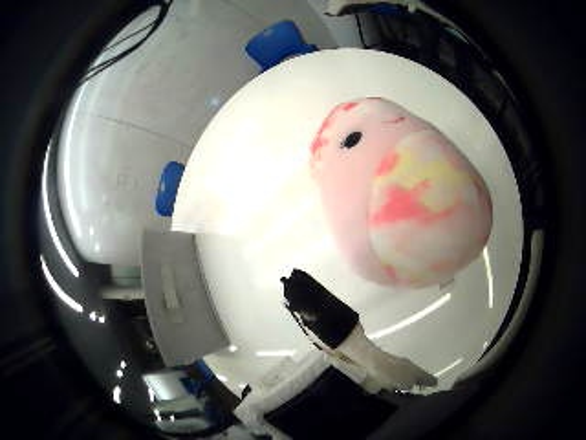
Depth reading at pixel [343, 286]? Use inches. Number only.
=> 5.0
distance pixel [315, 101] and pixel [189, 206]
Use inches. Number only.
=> 19.4
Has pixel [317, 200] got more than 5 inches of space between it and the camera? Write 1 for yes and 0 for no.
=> 1
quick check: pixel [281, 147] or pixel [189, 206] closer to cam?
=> pixel [281, 147]
